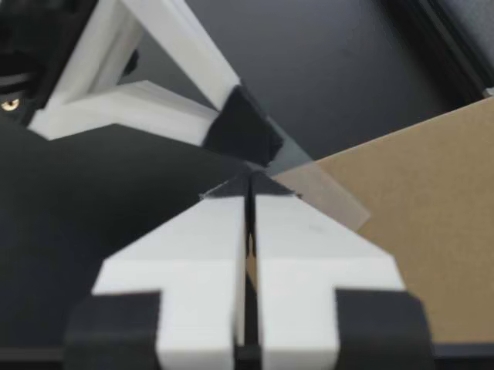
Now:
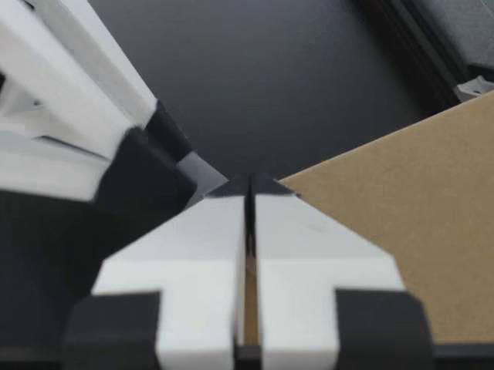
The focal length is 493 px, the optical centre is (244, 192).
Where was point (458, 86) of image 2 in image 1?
[487, 90]
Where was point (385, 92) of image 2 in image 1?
[418, 96]
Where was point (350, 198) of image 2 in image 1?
[401, 167]
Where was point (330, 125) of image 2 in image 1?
[367, 123]
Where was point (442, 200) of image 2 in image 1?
[480, 171]
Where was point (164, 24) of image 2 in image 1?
[217, 28]
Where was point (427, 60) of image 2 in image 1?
[457, 67]
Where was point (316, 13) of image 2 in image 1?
[354, 23]
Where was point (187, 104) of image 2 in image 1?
hidden
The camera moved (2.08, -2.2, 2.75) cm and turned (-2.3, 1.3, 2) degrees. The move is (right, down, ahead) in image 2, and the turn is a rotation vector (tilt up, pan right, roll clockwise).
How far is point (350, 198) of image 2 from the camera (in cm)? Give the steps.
Same point in image 1: (401, 167)
Lens distortion: small
Without the rotation = (401, 167) rotated by (2.3, -1.3, -2) degrees = (388, 142)
Disparity in y = 142 - 198 = -56 px
Pixels from centre = 142 - 192 = -50 px
Depth = (focal length * move down - pixels from centre * move ahead) / disparity = (493 * (-2.2) - (-50) * 2.75) / (-56) = (-1084.6 - (-137.5)) / (-56) = -947.1 / (-56) = 16.9 cm
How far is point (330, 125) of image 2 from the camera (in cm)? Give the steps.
Same point in image 1: (367, 123)
Lens distortion: small
Without the rotation = (367, 123) rotated by (2.3, -1.3, -2) degrees = (353, 99)
Disparity in y = 99 - 125 = -26 px
Pixels from centre = 99 - 192 = -93 px
Depth = (focal length * move down - pixels from centre * move ahead) / disparity = (493 * (-2.2) - (-93) * 2.75) / (-26) = (-1084.6 - (-255.75)) / (-26) = -828.85 / (-26) = 31.9 cm
